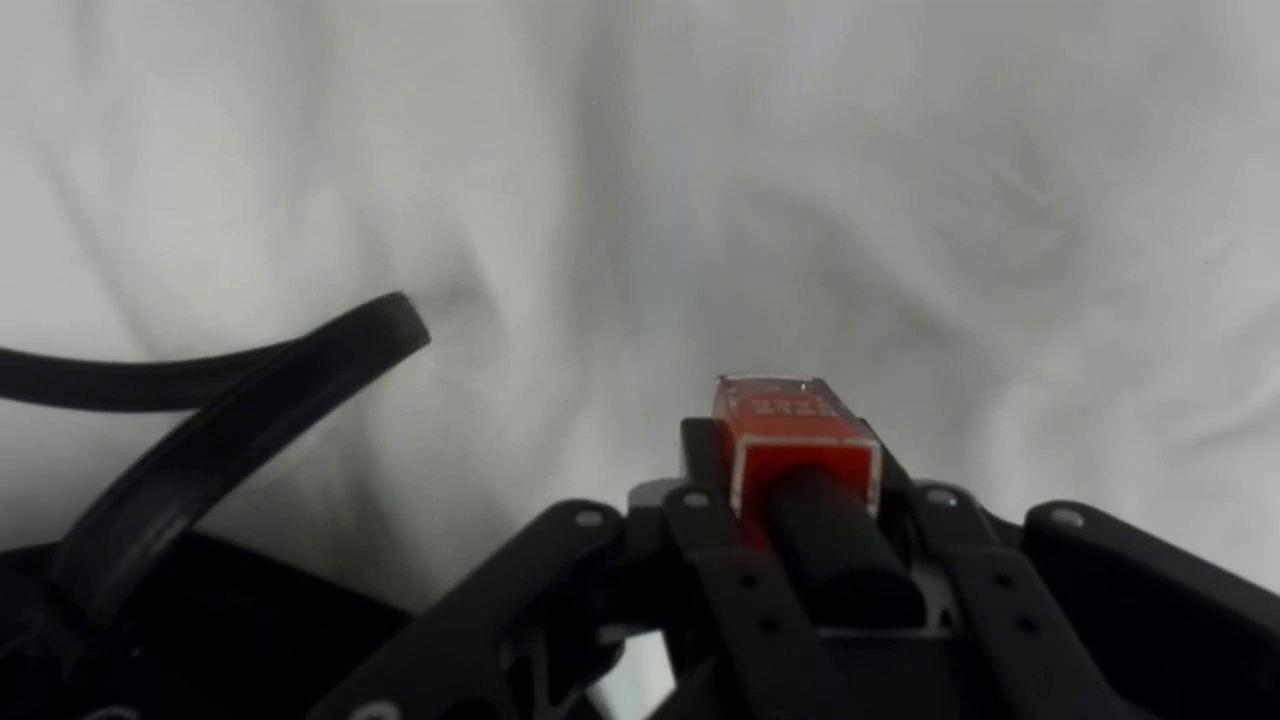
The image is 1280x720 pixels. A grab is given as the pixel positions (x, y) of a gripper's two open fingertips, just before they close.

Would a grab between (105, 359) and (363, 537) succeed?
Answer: Yes

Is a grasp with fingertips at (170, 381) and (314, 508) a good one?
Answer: Yes

